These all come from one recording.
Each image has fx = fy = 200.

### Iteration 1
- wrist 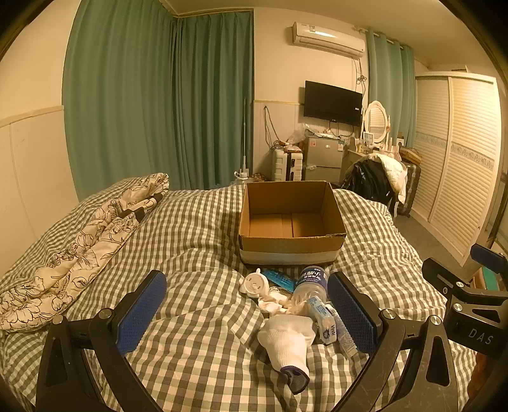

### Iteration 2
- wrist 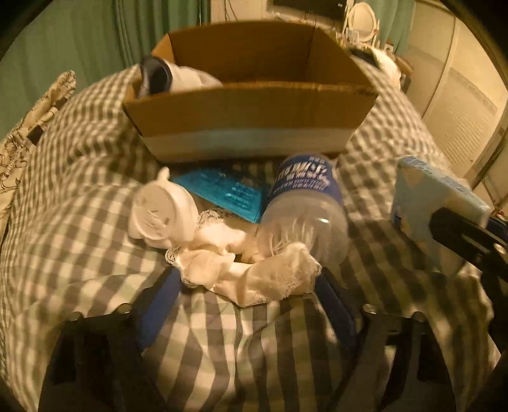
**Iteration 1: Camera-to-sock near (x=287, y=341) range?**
19.0 cm.

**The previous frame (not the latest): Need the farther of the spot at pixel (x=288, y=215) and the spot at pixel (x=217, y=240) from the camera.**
The spot at pixel (x=288, y=215).


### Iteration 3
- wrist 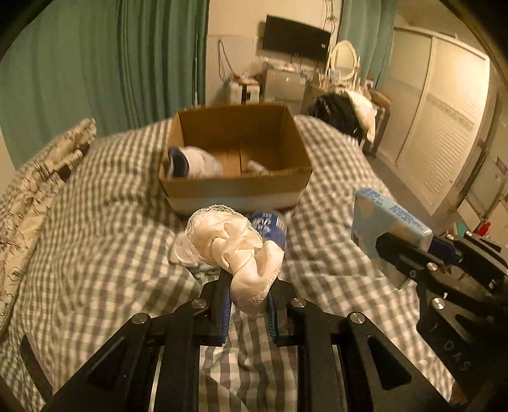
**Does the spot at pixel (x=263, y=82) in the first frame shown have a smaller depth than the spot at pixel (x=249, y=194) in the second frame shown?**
No.

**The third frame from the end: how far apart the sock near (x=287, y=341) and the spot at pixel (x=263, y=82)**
231.7 cm.

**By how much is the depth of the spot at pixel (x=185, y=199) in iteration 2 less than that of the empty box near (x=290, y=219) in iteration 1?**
42.2 cm.

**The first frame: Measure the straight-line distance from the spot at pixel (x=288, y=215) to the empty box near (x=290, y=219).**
1.4 cm.

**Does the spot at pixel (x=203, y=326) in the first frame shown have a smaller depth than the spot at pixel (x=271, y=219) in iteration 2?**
No.

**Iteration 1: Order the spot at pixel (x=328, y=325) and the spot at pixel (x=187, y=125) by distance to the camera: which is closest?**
The spot at pixel (x=328, y=325).

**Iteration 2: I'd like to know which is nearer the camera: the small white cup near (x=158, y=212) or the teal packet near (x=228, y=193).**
The small white cup.

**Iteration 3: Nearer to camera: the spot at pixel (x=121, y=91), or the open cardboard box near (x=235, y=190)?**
The open cardboard box near (x=235, y=190).

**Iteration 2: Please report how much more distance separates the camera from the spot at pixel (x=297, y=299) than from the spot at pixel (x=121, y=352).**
7.7 cm.

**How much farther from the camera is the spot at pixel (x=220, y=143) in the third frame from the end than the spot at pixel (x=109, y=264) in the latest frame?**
196.2 cm.

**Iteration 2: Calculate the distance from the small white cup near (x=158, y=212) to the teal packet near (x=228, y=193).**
5.5 cm.

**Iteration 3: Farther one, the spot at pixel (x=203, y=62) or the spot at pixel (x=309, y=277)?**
The spot at pixel (x=203, y=62).

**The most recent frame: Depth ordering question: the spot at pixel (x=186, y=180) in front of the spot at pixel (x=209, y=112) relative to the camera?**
Yes.

